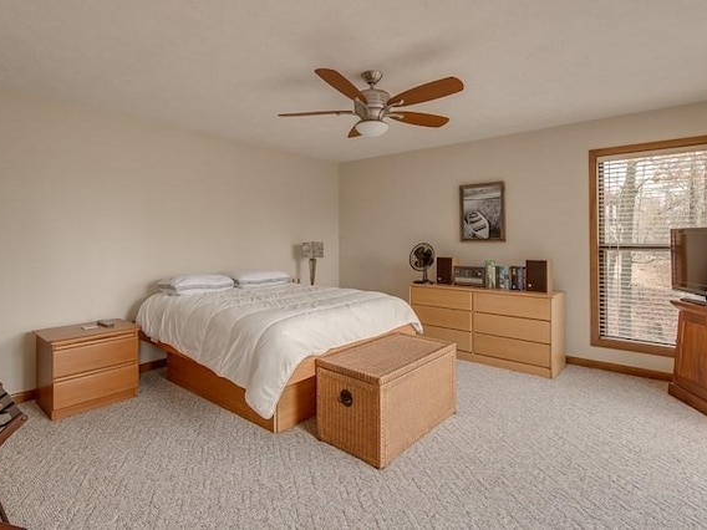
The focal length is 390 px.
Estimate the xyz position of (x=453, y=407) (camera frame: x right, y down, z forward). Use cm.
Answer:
(74, 105, 283)

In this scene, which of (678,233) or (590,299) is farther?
(590,299)

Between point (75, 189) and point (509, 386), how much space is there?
13.7 ft

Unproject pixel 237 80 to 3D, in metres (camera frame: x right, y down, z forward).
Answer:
(-0.86, -1.36, 2.86)

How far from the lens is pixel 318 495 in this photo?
1.93 m

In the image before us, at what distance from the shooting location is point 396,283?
5370 mm

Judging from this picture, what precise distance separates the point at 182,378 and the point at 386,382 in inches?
84.4

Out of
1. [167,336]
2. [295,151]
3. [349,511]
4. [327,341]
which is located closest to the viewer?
[349,511]

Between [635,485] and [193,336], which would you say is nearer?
[635,485]

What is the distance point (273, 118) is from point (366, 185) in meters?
2.12

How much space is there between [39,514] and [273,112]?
3.19 metres

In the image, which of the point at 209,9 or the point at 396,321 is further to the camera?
the point at 396,321

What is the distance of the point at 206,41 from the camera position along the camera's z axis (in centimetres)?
233

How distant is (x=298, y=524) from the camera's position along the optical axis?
5.71ft

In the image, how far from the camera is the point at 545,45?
92.2 inches

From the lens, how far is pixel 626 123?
3.59 meters

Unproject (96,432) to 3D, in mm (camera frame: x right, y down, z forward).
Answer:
(-1718, 1120, 2613)

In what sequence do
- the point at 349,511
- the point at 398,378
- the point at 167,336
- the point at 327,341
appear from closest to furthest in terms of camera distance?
the point at 349,511
the point at 398,378
the point at 327,341
the point at 167,336

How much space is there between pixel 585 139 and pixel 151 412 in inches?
180

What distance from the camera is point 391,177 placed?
5339 mm

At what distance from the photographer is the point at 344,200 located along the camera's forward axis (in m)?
5.92

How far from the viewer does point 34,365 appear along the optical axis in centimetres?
318

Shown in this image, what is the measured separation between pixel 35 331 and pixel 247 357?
6.46ft
